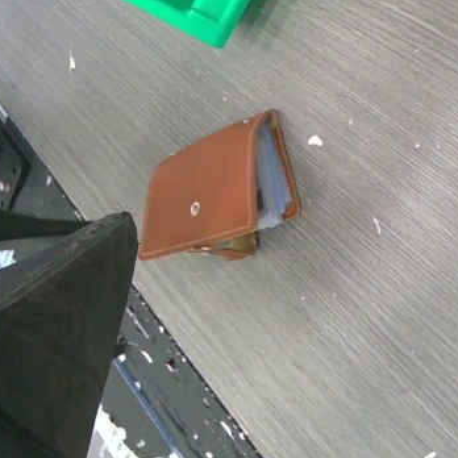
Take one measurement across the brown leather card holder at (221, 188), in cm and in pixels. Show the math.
True size ~ 7.8 cm
Edge pixels: (197, 141), (227, 258)
Size in the image = sqrt((227 - 197)**2 + (258 - 141)**2) = 121 px
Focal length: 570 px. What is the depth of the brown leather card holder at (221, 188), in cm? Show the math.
Depth = focal length * true size / size in the image = 570 * 7.8 / 121 = 36.7 cm
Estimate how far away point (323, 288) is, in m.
0.341
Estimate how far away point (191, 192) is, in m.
0.364
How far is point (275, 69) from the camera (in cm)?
36.6
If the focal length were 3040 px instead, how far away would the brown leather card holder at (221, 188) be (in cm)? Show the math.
Depth = focal length * true size / size in the image = 3040 * 7.8 / 121 = 196.0 cm
